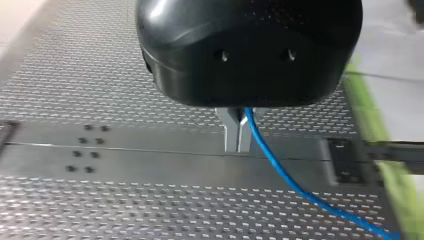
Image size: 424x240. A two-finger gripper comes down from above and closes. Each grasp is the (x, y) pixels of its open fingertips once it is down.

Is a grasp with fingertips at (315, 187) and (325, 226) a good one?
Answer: Yes

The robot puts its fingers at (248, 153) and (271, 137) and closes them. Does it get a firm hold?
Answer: No

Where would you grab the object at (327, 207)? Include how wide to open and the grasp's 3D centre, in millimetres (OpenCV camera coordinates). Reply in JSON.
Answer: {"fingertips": [[298, 203], [307, 189]], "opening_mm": 33, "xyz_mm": [143, 110, 497]}

